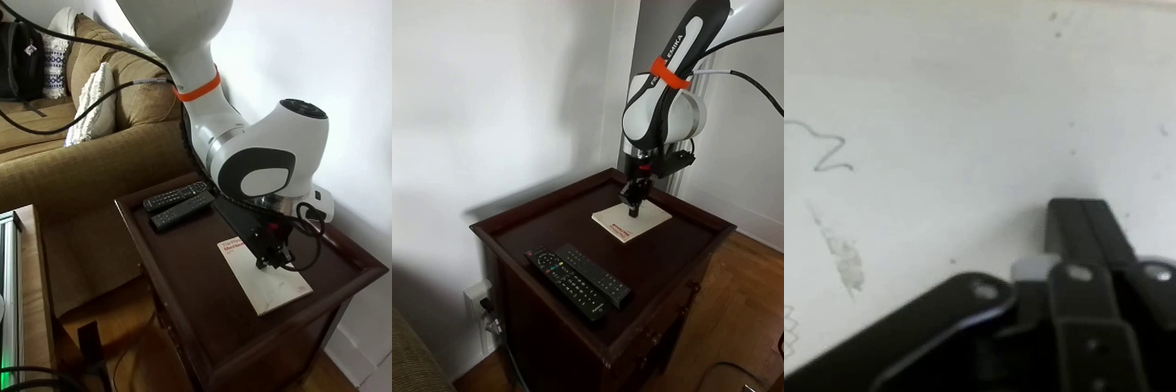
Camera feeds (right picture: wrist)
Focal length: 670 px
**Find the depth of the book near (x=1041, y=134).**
The depth is 17.1 cm.

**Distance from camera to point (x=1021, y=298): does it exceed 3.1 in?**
Yes.

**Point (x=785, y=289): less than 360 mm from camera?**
Yes.

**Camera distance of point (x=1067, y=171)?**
The camera is 17.5 cm from point (x=1067, y=171).

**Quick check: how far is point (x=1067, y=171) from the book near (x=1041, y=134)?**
That's roughly 1.2 cm.

